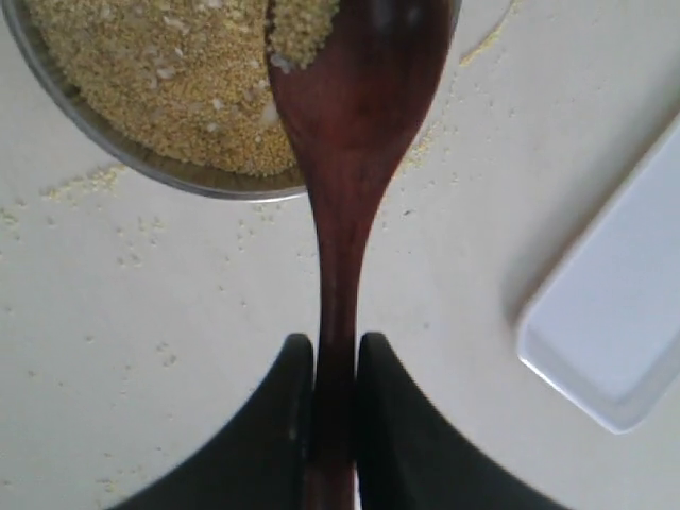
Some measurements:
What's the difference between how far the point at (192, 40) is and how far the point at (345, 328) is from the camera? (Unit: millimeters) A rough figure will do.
65
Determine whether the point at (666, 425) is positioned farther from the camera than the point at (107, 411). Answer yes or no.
yes
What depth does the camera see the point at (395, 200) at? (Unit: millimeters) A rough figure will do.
276
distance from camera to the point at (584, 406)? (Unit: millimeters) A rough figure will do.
397
